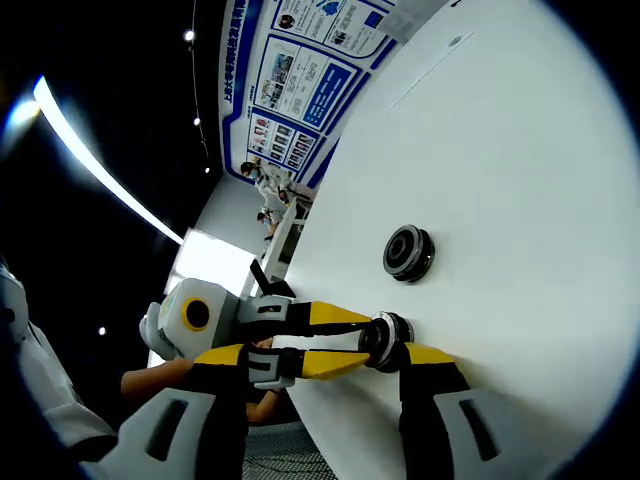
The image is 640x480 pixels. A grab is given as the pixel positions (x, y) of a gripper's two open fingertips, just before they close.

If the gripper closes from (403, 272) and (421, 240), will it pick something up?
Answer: No

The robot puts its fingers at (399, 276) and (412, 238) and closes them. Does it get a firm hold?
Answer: No

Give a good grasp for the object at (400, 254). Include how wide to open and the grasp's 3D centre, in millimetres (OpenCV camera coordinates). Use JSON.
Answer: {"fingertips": [[392, 292], [430, 219]], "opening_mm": 65, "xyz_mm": [68, 6, 154]}

